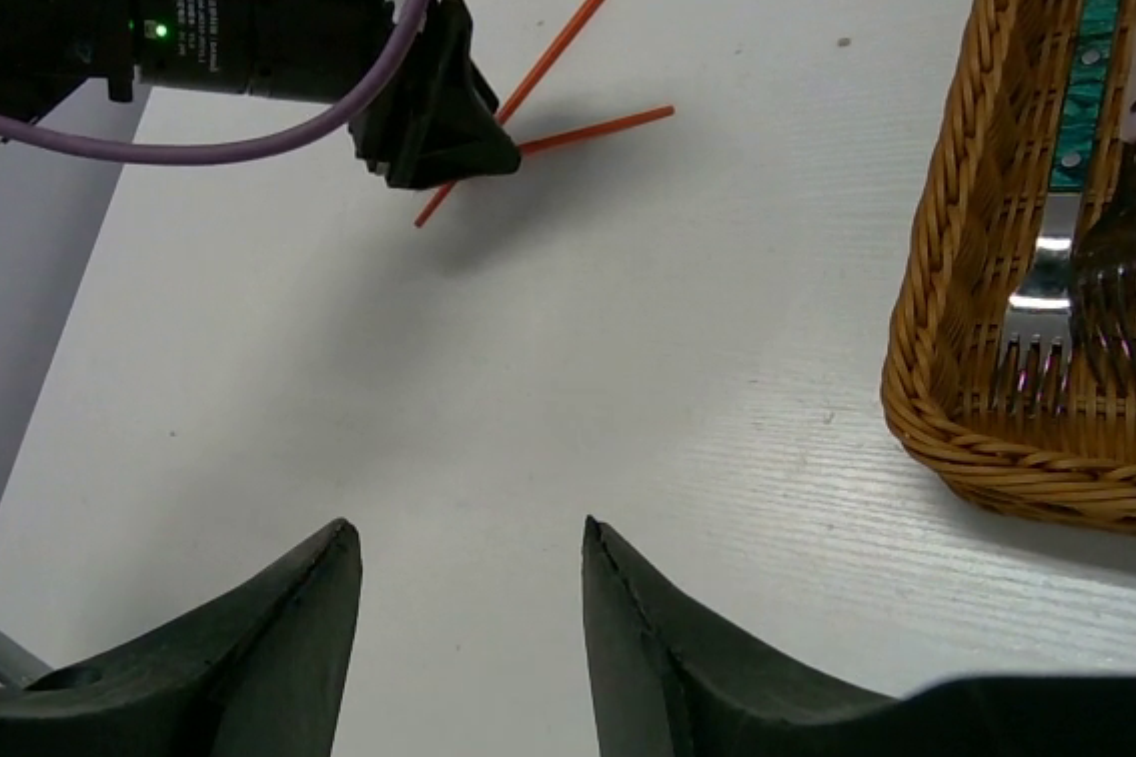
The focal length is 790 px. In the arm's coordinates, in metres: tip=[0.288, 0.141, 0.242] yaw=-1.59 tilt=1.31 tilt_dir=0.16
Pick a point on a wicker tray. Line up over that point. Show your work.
Wicker tray: pixel (954, 337)
Where the gripper would land: (788, 655)
Error right in the image ≈ 0.085 m
Error up in the image ≈ 0.113 m
Image right, in the arm's axes = (cos(yaw), sin(yaw)) = (cos(-1.59), sin(-1.59)) = (-0.019, -1.000)
Image up, in the arm's axes = (-sin(yaw), cos(yaw)) = (1.000, -0.019)
Move = error right * image right + error up * image up = 0.085 * (-0.019, -1.000) + 0.113 * (1.000, -0.019) = (0.111, -0.087) m
New position = tip + move = (0.288, 0.141) + (0.111, -0.087) = (0.399, 0.054) m
Distance to move = sqrt(0.111^2 + (-0.087)^2) = 0.141 m
Lined up to begin with (within 0.02 m)? 0.141 >= 0.02, so no
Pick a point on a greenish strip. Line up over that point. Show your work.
Greenish strip: pixel (1088, 77)
Where the gripper would land: (788, 655)
Error right in the image ≈ 0.149 m
Error up in the image ≈ 0.210 m
Image right, in the arm's axes = (cos(yaw), sin(yaw)) = (cos(-1.59), sin(-1.59)) = (-0.019, -1.000)
Image up, in the arm's axes = (-sin(yaw), cos(yaw)) = (1.000, -0.019)
Move = error right * image right + error up * image up = 0.149 * (-0.019, -1.000) + 0.210 * (1.000, -0.019) = (0.207, -0.153) m
New position = tip + move = (0.288, 0.141) + (0.207, -0.153) = (0.495, -0.012) m
Distance to move = sqrt(0.207^2 + (-0.153)^2) = 0.257 m
Lined up to begin with (within 0.02 m)? 0.257 >= 0.02, so no
